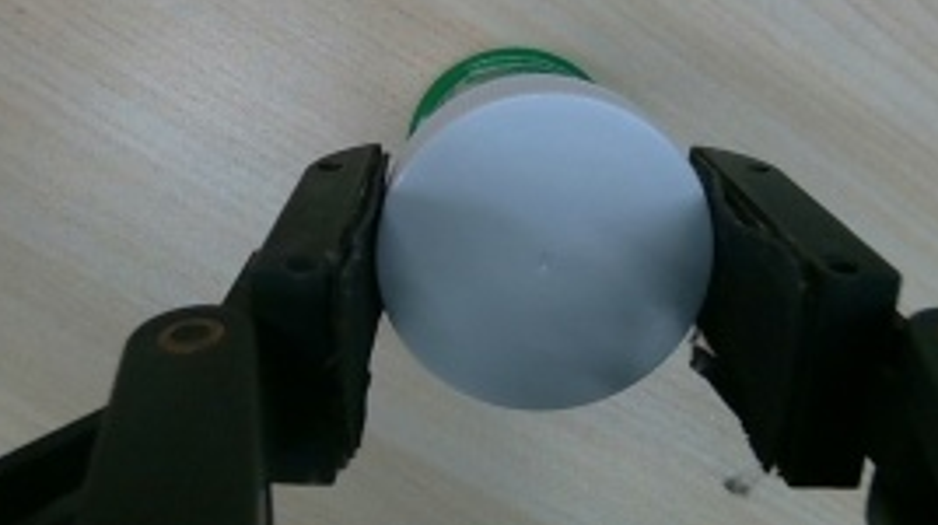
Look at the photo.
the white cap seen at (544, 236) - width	3.8 cm
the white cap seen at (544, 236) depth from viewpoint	8.6 cm
